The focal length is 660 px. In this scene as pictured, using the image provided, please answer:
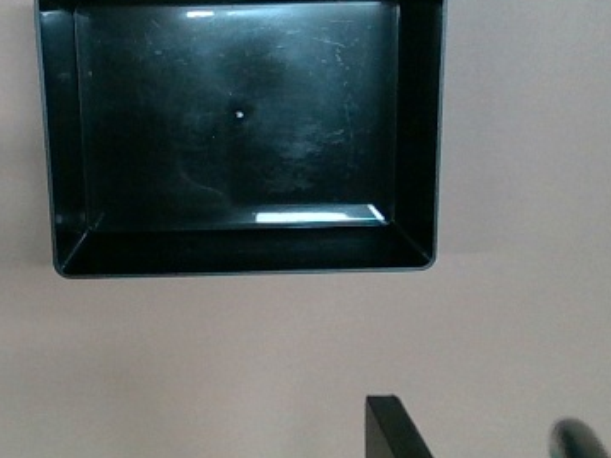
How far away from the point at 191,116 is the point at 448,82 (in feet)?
0.81

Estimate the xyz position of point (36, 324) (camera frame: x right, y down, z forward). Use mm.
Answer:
(-276, 99, 657)

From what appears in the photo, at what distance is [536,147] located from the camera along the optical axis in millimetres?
664

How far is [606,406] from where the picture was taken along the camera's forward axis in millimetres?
755

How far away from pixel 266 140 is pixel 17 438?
41.5 cm

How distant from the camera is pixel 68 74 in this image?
0.55 meters

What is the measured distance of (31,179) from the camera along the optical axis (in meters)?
0.61

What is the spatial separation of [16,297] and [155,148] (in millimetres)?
212

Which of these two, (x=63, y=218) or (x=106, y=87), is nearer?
(x=63, y=218)

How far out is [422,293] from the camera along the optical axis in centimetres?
69.5

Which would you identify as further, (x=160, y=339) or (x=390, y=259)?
(x=160, y=339)

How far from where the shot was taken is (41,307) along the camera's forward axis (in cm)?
65.3

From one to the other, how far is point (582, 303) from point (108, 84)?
52.3 cm

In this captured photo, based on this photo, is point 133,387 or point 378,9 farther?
point 133,387

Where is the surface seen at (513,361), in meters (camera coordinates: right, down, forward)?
(0.211, 0.135, 0.728)

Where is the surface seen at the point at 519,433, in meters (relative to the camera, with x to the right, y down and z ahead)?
(0.223, 0.214, 0.753)

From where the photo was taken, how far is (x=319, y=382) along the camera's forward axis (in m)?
0.71

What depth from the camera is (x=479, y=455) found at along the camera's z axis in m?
0.76

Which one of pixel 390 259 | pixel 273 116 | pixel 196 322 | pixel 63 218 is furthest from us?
pixel 196 322

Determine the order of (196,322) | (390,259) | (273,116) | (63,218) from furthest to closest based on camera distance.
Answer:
1. (196,322)
2. (273,116)
3. (390,259)
4. (63,218)

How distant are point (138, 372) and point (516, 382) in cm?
39.3

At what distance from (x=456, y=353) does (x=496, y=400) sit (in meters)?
0.07

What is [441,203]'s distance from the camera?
2.197ft
